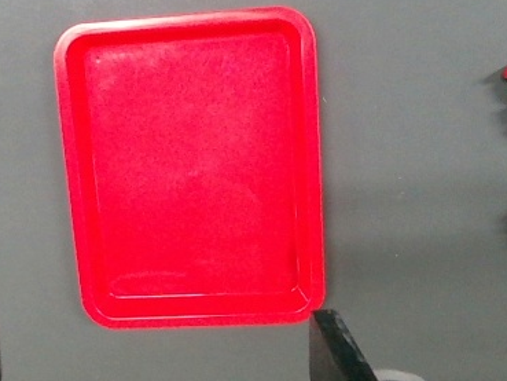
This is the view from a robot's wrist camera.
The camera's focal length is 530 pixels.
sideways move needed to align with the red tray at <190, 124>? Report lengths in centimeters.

1.0 cm right

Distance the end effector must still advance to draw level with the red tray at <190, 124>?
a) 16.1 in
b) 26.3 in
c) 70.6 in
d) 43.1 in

a

